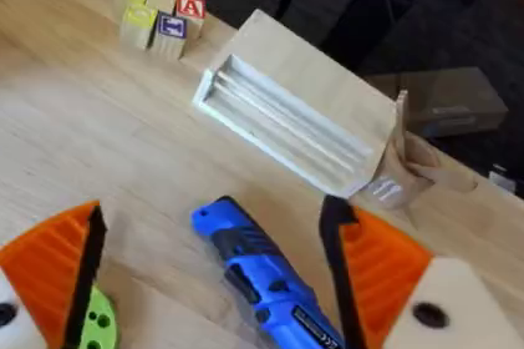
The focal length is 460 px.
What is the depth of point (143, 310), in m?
0.359
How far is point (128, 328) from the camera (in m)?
0.350
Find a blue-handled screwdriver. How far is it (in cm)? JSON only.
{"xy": [280, 303], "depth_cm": 34.7}
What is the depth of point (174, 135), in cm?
44.5
